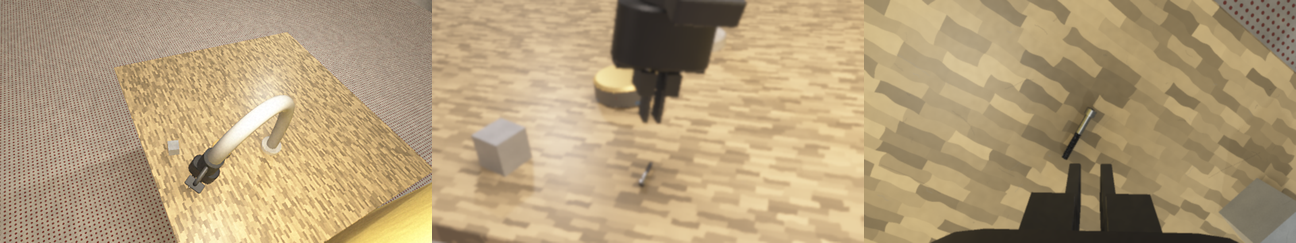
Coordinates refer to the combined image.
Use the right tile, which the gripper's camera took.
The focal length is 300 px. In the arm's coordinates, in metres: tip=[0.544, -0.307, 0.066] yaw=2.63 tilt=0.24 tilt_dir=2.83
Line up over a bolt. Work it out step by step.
Bolt: pixel (1079, 131)
Going straight down, the gripper lands at: (1066, 135)
Error right in the image ≈ 0.008 m
Error up in the image ≈ 0.004 m
Image right, in the arm's axes = (cos(yaw), sin(yaw)) = (cos(2.63), sin(2.63)) = (-0.872, 0.490)
Image up, in the arm's axes = (-sin(yaw), cos(yaw)) = (-0.490, -0.872)
Move = error right · image right + error up · image up = 0.008 · (-0.872, 0.490) + 0.004 · (-0.490, -0.872) = (-0.009, 0.000) m
New position = tip + move = (0.544, -0.307) + (-0.009, 0.000) = (0.535, -0.307) m
Length of the move = √((-0.009)² + 0.000²) = 0.009 m
Lined up to begin with (within 0.02 m)? 0.009 < 0.02, so yes
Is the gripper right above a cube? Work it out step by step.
Cube: pixel (1262, 214)
Going straight down, the gripper lands at: (1066, 135)
Error right in the image ≈ 0.145 m
Error up in the image ≈ -0.064 m
Image right, in the arm's axes = (cos(yaw), sin(yaw)) = (cos(2.63), sin(2.63)) = (-0.872, 0.490)
Image up, in the arm's axes = (-sin(yaw), cos(yaw)) = (-0.490, -0.872)
Move = error right · image right + error up · image up = 0.145 · (-0.872, 0.490) + (-0.064) · (-0.490, -0.872) = (-0.095, 0.127) m
New position = tip + move = (0.544, -0.307) + (-0.095, 0.127) = (0.449, -0.180) m
Length of the move = √((-0.095)² + 0.127²) = 0.159 m
Lined up (within 0.02 m)? 0.159 ≥ 0.02, so no
